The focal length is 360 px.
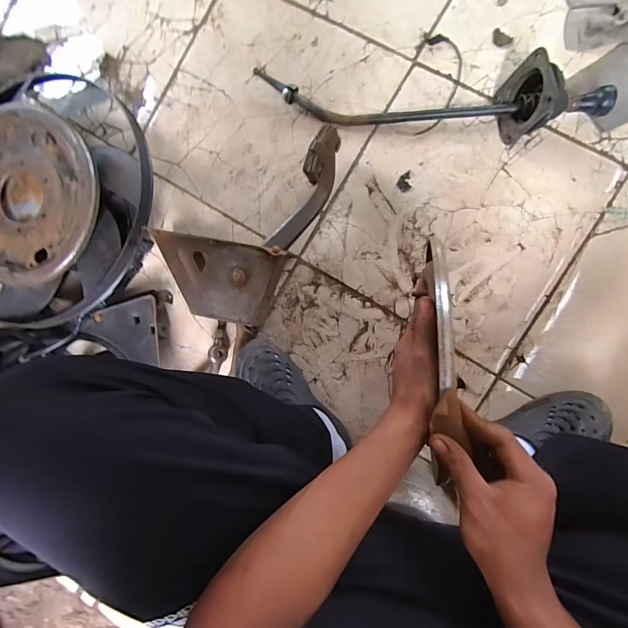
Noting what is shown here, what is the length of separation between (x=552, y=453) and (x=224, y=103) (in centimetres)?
76.3

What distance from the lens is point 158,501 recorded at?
31.1 centimetres

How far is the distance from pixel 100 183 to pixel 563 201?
29.42 inches

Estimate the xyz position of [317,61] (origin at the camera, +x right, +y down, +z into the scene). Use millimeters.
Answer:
(6, -444, 629)

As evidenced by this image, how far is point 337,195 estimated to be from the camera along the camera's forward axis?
638 millimetres

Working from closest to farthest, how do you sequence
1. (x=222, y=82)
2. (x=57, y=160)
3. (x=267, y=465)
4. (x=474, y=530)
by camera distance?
1. (x=474, y=530)
2. (x=267, y=465)
3. (x=57, y=160)
4. (x=222, y=82)

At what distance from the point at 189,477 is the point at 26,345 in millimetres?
557

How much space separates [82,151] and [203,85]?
252 millimetres

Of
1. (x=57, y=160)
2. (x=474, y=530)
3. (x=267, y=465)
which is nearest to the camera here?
(x=474, y=530)

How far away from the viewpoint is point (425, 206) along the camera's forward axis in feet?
2.03

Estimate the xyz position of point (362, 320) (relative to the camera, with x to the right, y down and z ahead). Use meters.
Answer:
(0.086, 0.012, 0.640)

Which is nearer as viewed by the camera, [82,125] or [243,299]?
[243,299]

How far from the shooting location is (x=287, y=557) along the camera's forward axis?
29.2 cm

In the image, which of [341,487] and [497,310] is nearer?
[341,487]

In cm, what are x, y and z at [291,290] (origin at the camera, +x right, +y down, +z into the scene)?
(-4.1, -4.4, 65.8)

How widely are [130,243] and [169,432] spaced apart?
382 millimetres

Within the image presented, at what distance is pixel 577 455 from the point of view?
45.1 centimetres

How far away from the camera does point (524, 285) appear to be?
59.7 cm

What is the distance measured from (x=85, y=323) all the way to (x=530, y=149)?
825 mm

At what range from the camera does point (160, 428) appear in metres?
0.31

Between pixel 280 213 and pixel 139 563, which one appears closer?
pixel 139 563

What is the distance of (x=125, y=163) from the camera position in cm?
58.7

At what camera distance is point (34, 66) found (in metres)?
0.66
